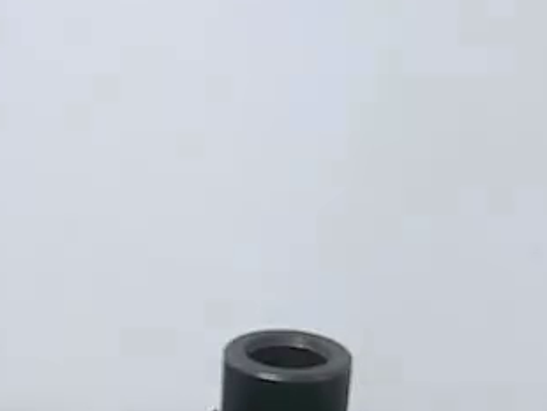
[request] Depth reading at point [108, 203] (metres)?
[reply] 0.446 metres
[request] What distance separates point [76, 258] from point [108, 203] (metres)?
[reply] 0.040 metres
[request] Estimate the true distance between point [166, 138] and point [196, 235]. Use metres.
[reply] 0.059 metres
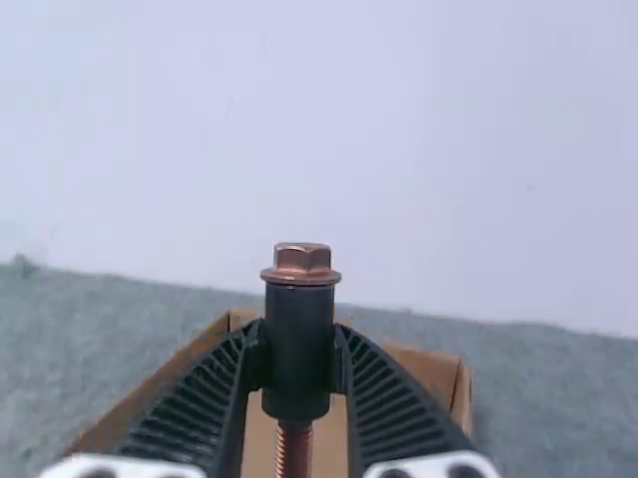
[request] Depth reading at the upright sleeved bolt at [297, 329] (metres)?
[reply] 0.117 metres
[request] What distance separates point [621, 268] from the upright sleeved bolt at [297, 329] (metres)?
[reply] 0.387 metres
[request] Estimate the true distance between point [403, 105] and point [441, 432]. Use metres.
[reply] 0.321 metres
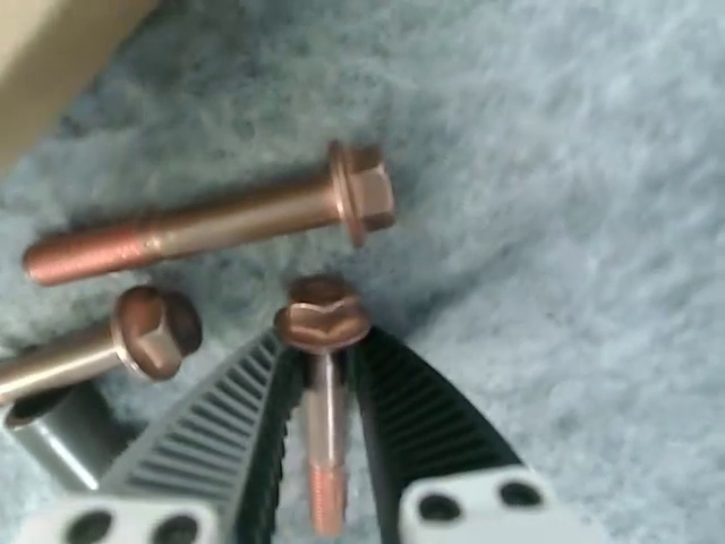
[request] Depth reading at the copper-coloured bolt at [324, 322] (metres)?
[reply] 0.109 metres
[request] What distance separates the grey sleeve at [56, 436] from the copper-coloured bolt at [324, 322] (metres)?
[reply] 0.067 metres
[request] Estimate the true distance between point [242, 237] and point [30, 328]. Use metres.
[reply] 0.062 metres
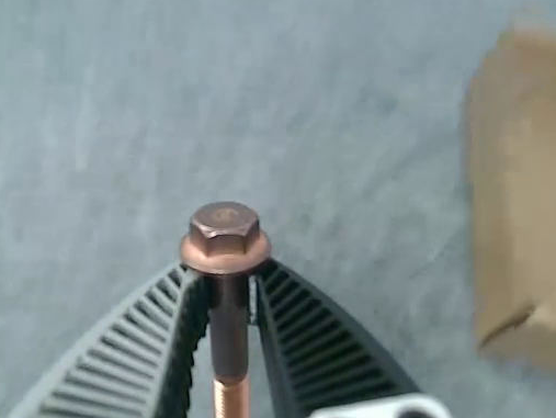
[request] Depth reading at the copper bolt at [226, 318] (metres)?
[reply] 0.124 metres
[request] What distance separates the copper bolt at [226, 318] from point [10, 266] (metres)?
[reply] 0.148 metres
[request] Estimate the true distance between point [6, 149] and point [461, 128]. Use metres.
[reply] 0.272 metres
